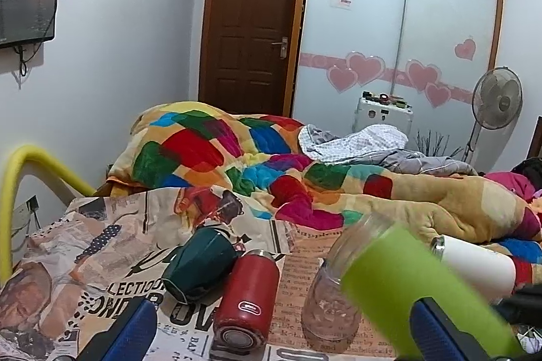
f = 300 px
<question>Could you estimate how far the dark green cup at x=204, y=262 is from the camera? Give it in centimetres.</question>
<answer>35.6 centimetres</answer>
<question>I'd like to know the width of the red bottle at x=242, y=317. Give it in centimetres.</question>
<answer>5.7 centimetres</answer>
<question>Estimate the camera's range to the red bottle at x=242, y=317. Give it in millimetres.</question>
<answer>292 millimetres</answer>
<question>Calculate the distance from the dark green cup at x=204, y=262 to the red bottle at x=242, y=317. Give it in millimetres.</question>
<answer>96 millimetres</answer>
